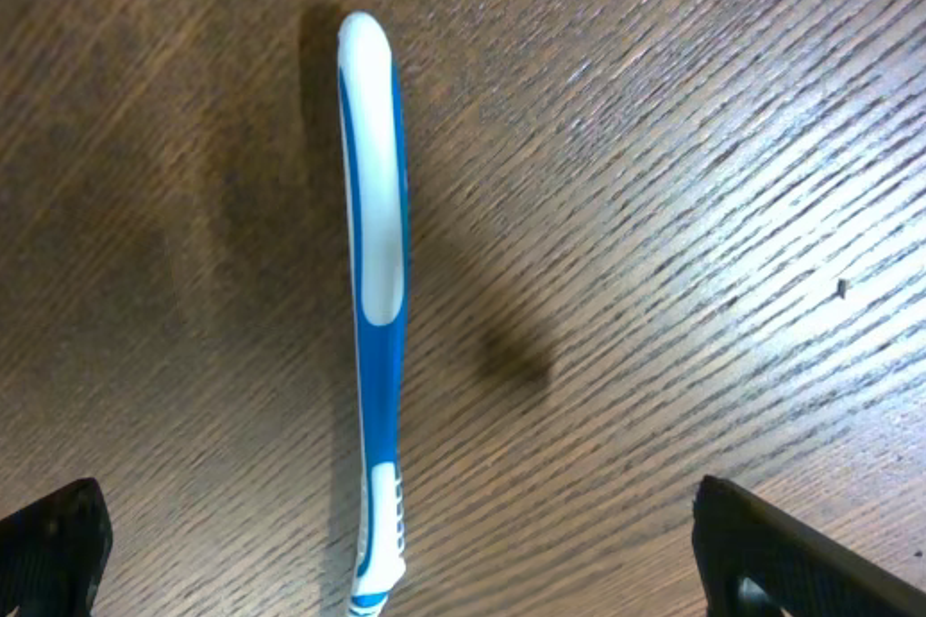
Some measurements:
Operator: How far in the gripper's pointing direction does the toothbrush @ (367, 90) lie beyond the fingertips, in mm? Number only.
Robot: 23
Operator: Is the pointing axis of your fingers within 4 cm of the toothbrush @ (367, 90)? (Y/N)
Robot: N
